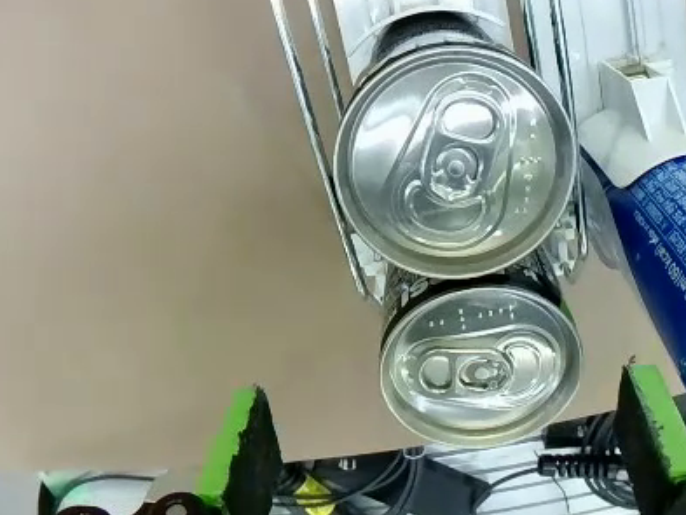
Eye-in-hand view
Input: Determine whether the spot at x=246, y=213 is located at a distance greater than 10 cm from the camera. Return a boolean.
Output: true
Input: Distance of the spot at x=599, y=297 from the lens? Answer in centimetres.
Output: about 28.5 cm
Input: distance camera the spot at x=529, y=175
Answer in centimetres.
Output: about 12.8 cm
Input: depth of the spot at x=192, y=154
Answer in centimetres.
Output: about 26.9 cm
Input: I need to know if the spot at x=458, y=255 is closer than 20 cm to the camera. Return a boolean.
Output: true
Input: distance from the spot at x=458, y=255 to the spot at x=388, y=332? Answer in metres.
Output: about 0.030 m
